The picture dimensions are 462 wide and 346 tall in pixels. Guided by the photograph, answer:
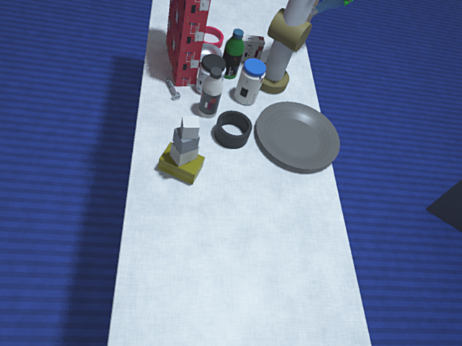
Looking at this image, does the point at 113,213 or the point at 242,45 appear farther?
the point at 113,213

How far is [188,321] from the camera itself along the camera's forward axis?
793mm

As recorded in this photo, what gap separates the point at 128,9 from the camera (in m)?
2.73

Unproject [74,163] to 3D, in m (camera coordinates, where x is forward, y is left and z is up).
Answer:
(1.972, 0.769, 0.048)

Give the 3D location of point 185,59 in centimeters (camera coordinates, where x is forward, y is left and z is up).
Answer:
(107.6, 12.1, 30.5)

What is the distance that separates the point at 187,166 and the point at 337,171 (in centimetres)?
152.6

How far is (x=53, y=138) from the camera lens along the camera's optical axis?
202.6 centimetres

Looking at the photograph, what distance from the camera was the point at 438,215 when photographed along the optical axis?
7.363 feet

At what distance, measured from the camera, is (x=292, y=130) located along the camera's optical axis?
1.14 meters

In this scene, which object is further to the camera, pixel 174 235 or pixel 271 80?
pixel 271 80

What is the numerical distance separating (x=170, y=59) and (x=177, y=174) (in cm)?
41.0

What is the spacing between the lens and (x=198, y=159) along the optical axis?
3.172ft

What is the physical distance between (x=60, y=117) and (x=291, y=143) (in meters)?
1.47

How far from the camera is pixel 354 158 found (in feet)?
7.81

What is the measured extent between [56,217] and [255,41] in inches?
47.13

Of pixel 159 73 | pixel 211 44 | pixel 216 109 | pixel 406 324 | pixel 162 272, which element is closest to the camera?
pixel 162 272

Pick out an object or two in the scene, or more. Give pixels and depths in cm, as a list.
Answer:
- plate [298, 135]: 113.8 cm

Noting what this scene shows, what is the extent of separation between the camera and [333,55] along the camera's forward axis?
9.582ft
